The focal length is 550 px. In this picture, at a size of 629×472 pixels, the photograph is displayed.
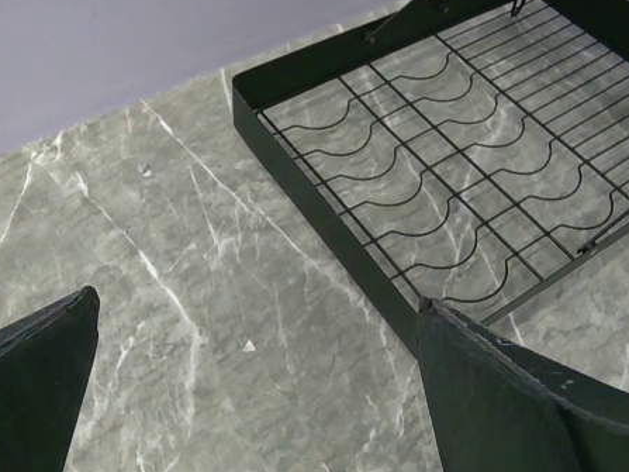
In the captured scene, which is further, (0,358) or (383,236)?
(383,236)

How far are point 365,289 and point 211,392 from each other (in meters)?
0.139

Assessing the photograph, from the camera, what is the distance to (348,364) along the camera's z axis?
0.421m

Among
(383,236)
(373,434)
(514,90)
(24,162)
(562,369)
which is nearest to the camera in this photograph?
(562,369)

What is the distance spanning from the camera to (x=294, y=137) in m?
0.514

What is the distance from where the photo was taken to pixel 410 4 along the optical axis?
0.533 metres

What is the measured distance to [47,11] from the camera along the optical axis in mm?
440

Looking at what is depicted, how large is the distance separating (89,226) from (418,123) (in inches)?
12.53

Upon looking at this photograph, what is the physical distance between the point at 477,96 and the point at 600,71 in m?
0.148

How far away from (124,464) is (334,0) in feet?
1.643

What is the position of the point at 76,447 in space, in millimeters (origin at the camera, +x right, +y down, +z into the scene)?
(-167, 148, 373)

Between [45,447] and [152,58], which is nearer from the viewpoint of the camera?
[45,447]

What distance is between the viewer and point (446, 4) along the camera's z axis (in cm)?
56.7

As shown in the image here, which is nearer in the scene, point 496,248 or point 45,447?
point 45,447

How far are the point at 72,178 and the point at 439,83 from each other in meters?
0.370

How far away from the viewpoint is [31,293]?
43.2cm

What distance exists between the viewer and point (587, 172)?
0.521 m

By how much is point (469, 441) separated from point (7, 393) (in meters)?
0.089

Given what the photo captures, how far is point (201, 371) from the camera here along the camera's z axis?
409 millimetres

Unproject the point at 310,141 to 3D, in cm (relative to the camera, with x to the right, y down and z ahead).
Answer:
(-0.4, -8.7, 51.3)

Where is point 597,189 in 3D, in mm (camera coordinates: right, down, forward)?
(255, -42, 513)

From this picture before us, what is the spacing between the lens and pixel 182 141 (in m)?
0.528

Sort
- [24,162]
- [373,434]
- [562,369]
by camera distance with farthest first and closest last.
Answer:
[24,162] > [373,434] > [562,369]
